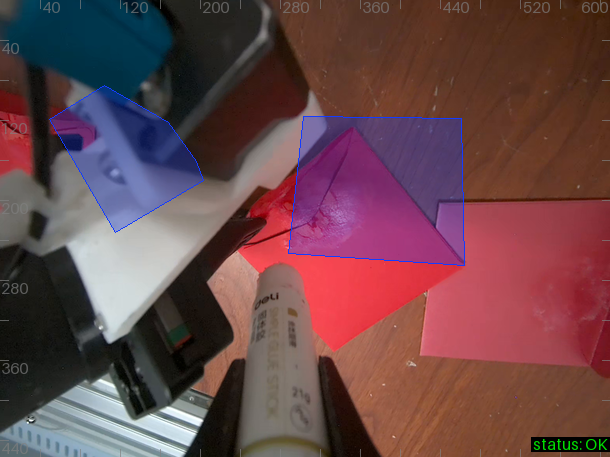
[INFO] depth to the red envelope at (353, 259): 21.2 cm
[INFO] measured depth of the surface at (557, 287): 20.7 cm
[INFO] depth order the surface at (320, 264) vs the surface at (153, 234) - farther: The surface at (320, 264)
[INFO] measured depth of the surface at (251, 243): 21.4 cm
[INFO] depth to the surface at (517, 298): 21.1 cm
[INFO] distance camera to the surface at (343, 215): 20.3 cm
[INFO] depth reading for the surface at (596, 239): 19.5 cm
